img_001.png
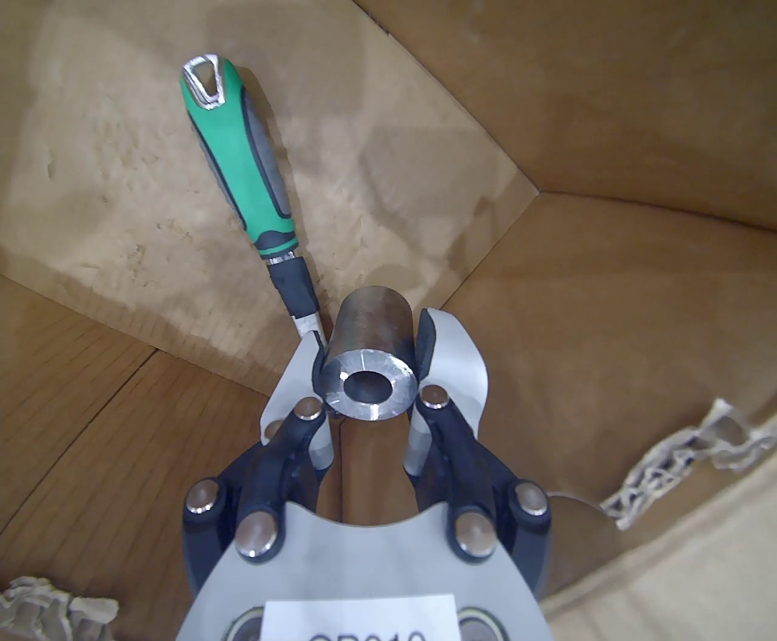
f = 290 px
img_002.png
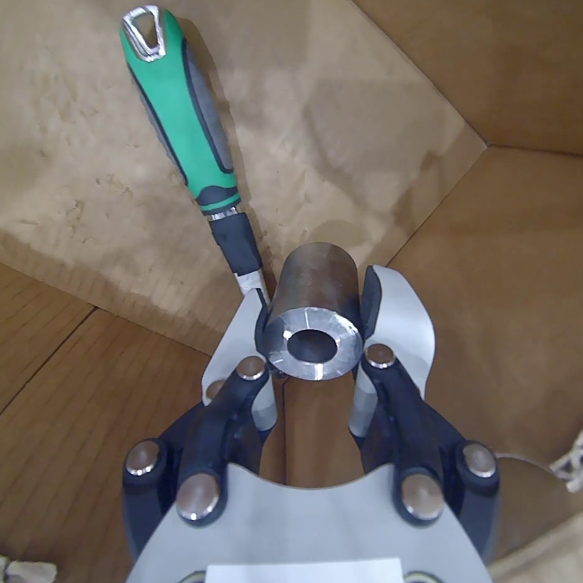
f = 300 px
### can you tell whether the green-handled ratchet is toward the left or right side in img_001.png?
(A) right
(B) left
(B)

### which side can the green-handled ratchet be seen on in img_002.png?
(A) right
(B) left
(B)

